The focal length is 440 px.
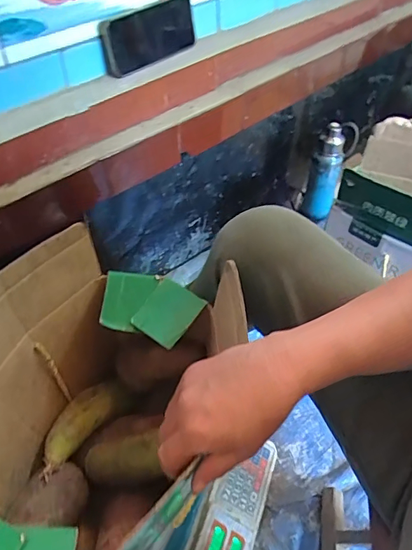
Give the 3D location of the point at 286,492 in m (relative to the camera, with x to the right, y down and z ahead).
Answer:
(0.129, 0.347, 0.701)

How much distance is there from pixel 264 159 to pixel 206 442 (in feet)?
2.56

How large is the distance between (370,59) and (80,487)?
3.360 ft

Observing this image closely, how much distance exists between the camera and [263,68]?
31.16 inches

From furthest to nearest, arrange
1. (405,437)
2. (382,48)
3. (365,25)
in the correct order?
(382,48) → (365,25) → (405,437)

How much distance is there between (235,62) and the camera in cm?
75.1

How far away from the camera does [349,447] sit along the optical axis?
473 millimetres

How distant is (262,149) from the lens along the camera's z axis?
0.95m

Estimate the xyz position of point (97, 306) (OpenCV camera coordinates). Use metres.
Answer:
(-0.139, 0.040, 0.563)

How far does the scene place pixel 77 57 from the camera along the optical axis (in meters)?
0.62

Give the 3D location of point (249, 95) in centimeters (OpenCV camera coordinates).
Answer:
(7.7, -31.7, 77.3)

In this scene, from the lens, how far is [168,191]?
0.83 meters

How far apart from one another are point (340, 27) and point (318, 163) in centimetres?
28.8

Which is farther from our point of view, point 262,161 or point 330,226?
point 262,161

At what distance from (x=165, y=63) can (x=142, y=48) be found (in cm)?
4.8

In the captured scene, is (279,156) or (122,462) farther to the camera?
(279,156)

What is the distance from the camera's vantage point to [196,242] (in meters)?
0.99

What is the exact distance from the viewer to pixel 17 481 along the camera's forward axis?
52.2 centimetres

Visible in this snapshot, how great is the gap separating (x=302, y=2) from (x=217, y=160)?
32.3cm

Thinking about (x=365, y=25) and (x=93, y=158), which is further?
(x=365, y=25)

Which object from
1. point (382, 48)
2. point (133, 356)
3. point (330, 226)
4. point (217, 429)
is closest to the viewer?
point (217, 429)

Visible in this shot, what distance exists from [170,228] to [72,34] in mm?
406

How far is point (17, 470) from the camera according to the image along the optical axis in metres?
0.52
